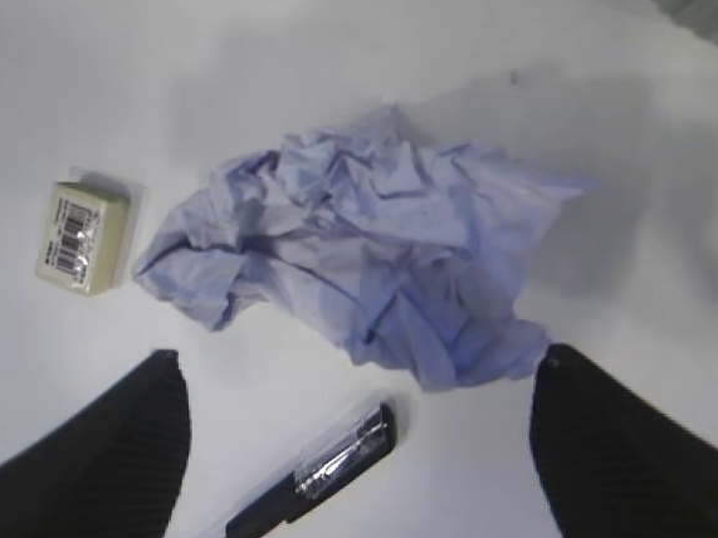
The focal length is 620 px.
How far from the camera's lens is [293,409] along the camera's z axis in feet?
0.655

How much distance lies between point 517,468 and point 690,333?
0.200 feet

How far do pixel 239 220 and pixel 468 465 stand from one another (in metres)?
0.102

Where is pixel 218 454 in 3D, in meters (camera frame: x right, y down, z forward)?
(-0.047, 0.061, 0.210)

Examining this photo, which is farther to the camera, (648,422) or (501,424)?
(501,424)

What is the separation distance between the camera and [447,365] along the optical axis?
0.130 m

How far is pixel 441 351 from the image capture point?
0.130 metres

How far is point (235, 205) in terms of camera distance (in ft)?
0.453

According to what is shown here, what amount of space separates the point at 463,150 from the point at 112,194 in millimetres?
132

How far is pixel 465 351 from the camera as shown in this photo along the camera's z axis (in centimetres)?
12.8

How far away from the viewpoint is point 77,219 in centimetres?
19.8

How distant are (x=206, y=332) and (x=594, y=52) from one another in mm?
143

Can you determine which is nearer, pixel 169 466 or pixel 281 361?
pixel 169 466

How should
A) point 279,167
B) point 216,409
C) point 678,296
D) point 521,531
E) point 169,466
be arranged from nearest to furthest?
1. point 169,466
2. point 279,167
3. point 678,296
4. point 521,531
5. point 216,409

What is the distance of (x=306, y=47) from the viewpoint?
0.593 feet

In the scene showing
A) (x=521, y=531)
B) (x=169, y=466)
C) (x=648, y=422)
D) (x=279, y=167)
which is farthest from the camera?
(x=521, y=531)

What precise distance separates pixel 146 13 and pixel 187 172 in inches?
2.04

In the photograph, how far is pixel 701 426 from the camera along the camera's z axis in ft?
0.552

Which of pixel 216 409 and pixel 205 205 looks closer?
pixel 205 205

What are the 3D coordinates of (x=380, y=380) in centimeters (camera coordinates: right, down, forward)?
(0.7, 3.4, 19.1)

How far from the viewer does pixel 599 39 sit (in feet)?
0.523

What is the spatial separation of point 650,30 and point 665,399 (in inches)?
3.83

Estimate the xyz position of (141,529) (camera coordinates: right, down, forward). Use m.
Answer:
(-0.034, 0.041, 0.100)
